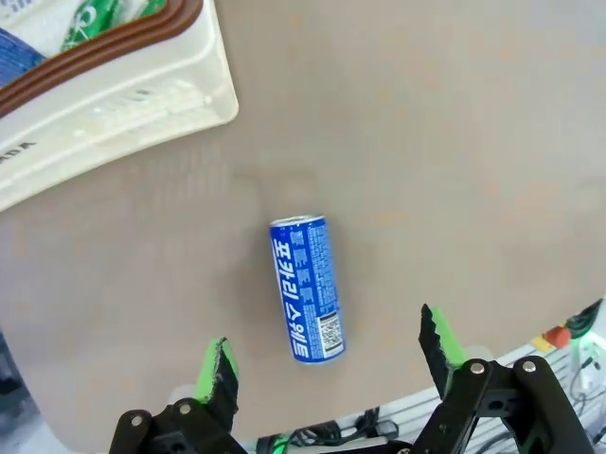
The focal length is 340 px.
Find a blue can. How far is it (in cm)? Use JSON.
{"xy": [309, 287], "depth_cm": 28.8}
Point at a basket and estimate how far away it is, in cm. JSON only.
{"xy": [123, 99], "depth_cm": 16.4}
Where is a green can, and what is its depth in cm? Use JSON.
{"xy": [94, 22], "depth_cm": 24.8}
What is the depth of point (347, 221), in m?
0.34
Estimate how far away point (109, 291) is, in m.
0.32
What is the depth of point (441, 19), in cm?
32.4
